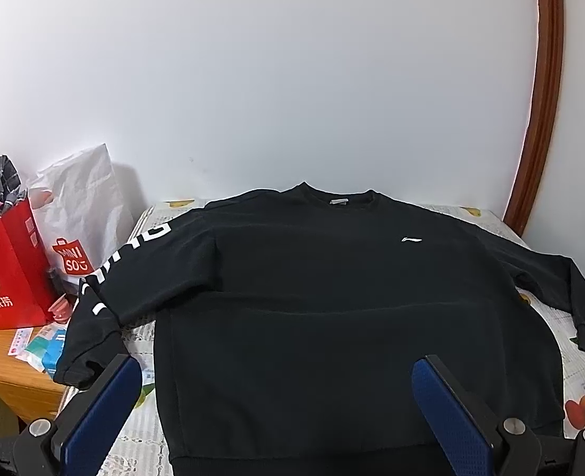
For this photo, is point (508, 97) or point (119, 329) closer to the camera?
Point (119, 329)
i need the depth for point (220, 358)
13.2 in
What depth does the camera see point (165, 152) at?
25.2 in
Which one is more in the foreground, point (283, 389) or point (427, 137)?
Point (283, 389)
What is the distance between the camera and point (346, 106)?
25.1 in
